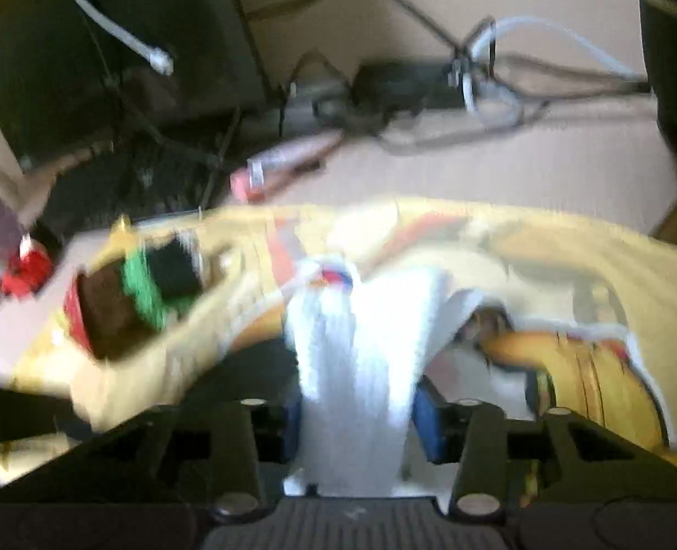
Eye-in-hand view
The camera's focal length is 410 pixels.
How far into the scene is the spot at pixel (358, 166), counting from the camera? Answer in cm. Approximately 35.6 cm.
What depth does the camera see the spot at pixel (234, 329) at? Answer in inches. Approximately 10.7 in.
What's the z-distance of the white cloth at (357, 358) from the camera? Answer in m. Around 0.137 m.
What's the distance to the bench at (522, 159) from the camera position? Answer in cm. Roughly 29.1 cm from the viewpoint.
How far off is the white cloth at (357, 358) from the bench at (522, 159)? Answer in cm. 23.8 cm or so.
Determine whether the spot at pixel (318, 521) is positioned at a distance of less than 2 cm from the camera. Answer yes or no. No
